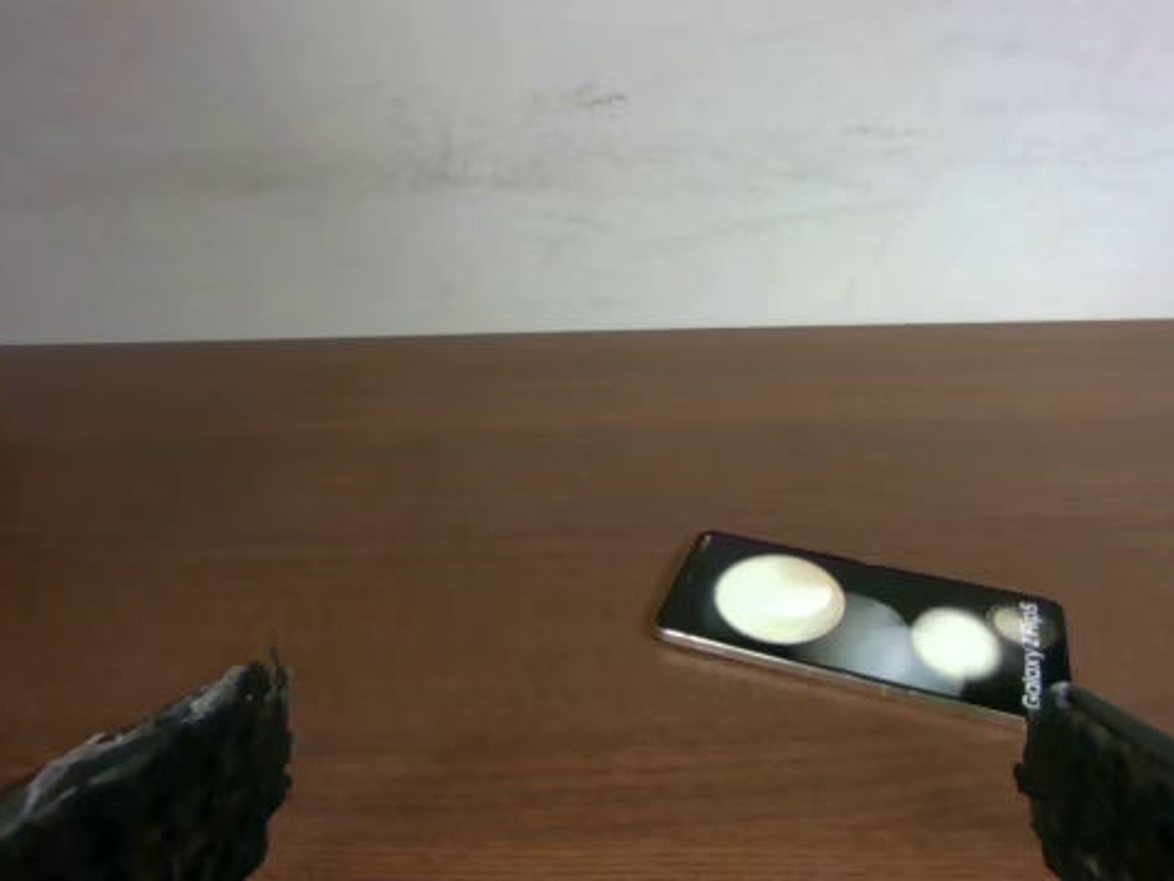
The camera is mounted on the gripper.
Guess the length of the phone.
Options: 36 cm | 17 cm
17 cm
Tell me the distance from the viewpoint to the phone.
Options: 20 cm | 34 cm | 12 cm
34 cm
